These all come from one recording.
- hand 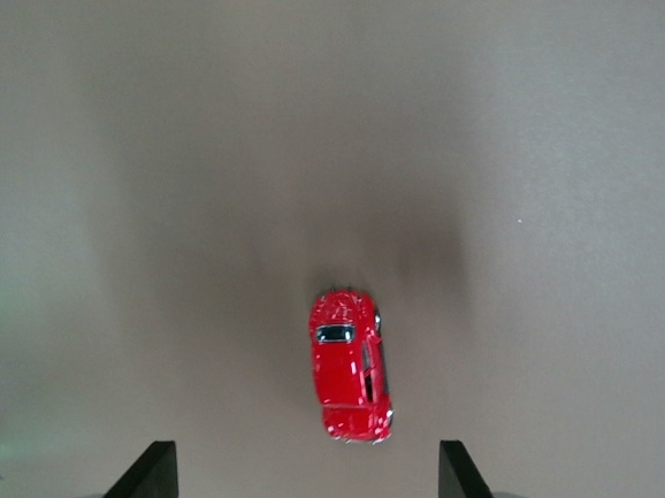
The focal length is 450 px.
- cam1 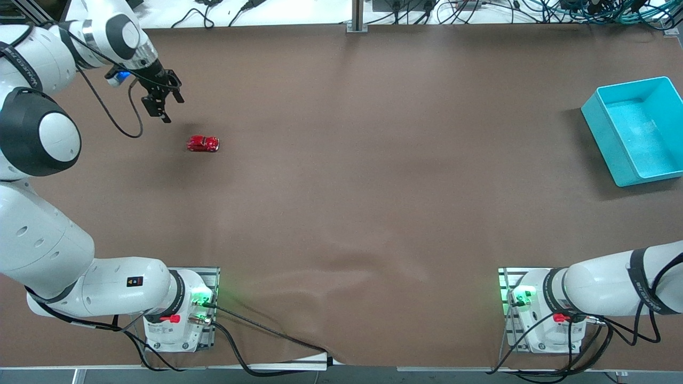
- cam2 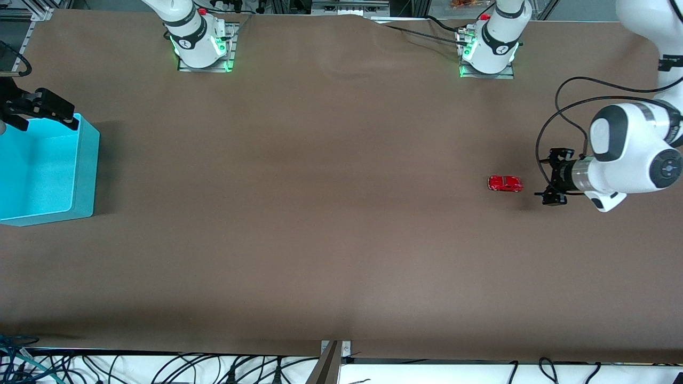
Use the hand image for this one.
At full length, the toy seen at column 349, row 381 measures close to 8 cm.
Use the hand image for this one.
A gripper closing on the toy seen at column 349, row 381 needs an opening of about 4 cm.
